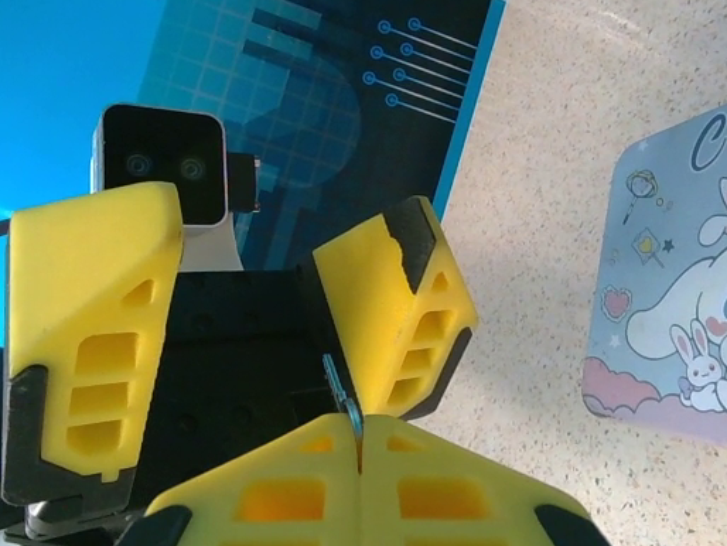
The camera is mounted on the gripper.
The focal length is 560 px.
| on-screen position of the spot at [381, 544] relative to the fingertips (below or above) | Below |
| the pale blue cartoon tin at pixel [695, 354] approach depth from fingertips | 3.6 inches |
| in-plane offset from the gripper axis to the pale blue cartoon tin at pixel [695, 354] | Right: 4.8 inches, down: 2.1 inches |
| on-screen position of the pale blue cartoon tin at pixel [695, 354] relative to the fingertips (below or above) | Above |
